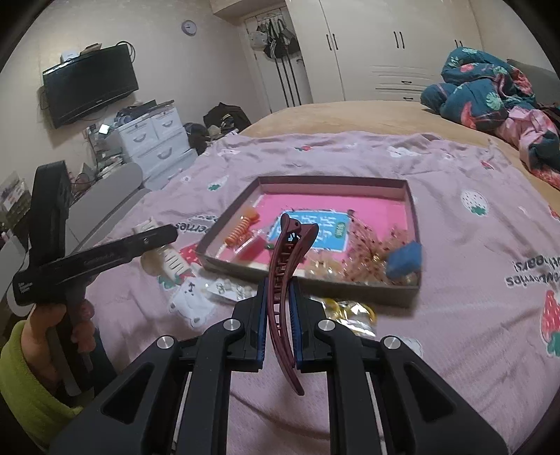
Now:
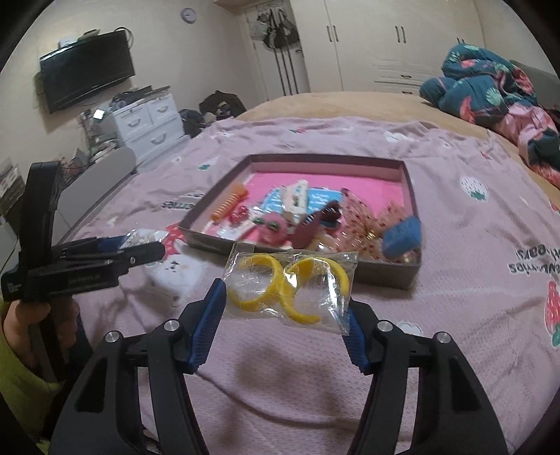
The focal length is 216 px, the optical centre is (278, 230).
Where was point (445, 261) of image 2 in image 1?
[444, 279]
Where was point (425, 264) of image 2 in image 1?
[426, 282]
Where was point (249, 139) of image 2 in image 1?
[256, 157]
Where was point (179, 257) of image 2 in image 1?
[196, 281]
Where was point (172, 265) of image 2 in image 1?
[190, 288]
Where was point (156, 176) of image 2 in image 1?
[166, 196]
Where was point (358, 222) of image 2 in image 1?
[364, 246]
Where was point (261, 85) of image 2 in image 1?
[264, 96]
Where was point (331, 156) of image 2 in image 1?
[337, 178]
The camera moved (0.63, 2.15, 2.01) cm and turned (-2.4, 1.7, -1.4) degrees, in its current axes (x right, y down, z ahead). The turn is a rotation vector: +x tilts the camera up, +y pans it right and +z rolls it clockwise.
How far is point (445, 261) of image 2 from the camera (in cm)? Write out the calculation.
In image 1: (444, 279)
Lens distortion: too large to triangulate
Estimated depth ≈ 19.1 cm
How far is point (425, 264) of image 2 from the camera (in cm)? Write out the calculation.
In image 1: (426, 282)
Lens distortion: too large to triangulate
Estimated depth ≈ 19.9 cm
